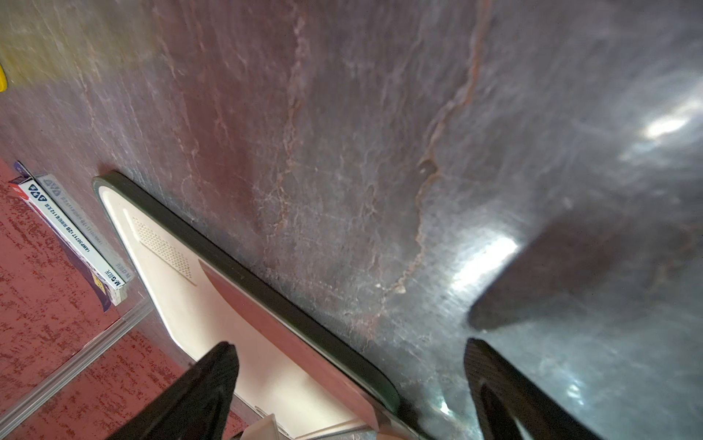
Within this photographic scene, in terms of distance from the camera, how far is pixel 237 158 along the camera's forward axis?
4.40 inches

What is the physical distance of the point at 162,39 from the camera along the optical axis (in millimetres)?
94

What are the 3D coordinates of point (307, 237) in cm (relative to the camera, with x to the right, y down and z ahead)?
(-1.9, 0.9, 11.9)

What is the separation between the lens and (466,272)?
0.289 feet

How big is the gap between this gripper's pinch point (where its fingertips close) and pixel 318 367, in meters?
0.10

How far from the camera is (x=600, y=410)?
0.09 metres

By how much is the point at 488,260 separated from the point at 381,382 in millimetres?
115

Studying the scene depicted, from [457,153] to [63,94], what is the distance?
23.9 centimetres

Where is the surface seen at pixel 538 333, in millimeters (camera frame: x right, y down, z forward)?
(68, 39, 87)

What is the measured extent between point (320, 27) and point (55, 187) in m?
0.43

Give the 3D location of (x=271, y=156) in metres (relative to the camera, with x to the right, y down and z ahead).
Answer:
(-0.031, -0.023, 0.101)

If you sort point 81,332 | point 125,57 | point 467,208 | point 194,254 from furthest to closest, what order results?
point 81,332, point 194,254, point 125,57, point 467,208

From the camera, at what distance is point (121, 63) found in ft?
0.37

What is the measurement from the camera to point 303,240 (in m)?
0.12

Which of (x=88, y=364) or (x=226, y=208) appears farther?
(x=88, y=364)

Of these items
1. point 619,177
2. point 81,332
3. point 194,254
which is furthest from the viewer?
point 81,332

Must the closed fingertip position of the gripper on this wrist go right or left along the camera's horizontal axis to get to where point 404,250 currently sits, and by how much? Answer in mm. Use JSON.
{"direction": "right", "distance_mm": 21}

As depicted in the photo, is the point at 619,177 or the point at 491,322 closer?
the point at 619,177

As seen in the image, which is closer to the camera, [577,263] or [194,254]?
[577,263]

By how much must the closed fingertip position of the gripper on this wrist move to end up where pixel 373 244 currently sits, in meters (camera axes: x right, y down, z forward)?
(0.010, -0.040, 0.007)

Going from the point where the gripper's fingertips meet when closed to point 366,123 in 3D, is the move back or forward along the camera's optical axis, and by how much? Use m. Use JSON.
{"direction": "back", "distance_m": 0.020}

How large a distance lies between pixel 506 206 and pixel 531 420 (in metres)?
0.05

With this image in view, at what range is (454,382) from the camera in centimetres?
12.8

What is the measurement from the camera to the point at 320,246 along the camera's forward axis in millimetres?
119

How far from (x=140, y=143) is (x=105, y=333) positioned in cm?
92.1

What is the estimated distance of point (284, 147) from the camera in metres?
0.10
